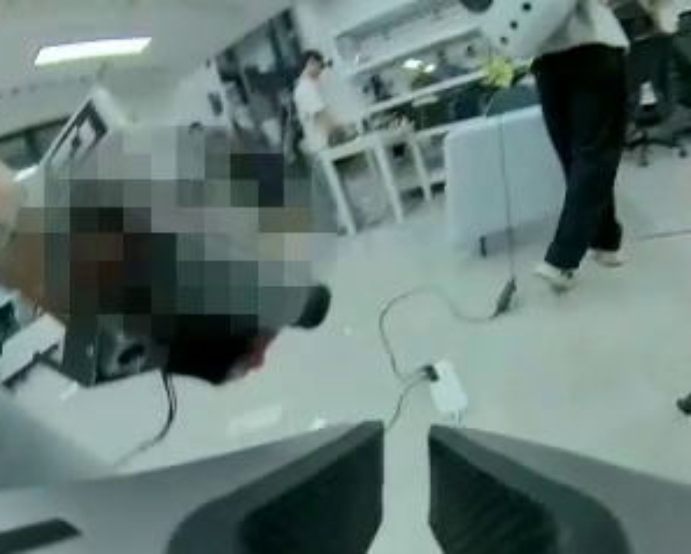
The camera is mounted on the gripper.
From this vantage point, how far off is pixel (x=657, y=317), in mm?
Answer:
858 mm
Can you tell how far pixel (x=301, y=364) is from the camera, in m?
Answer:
1.536 m
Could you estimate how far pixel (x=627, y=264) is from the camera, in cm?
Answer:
116.9 cm
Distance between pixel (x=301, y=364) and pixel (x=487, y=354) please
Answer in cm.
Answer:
79.9 cm
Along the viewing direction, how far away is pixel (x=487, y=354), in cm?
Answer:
110.6 cm
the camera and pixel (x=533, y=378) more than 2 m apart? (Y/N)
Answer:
N
